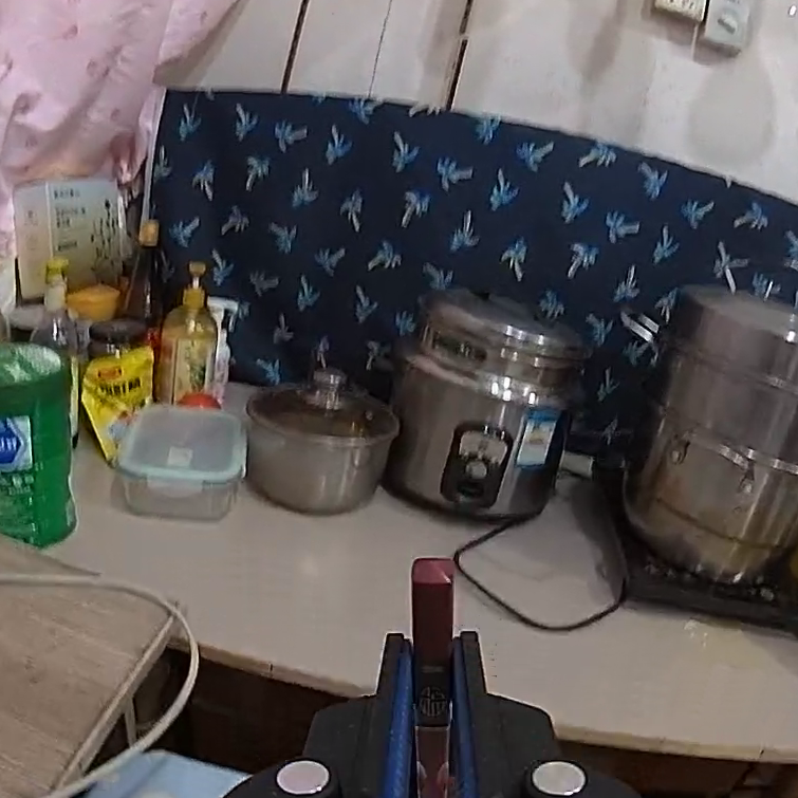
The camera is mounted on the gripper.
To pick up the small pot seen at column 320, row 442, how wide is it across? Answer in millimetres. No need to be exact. 170mm
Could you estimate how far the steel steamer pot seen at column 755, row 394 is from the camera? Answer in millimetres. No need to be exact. 631mm
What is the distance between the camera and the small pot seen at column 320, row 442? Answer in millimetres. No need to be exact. 726mm
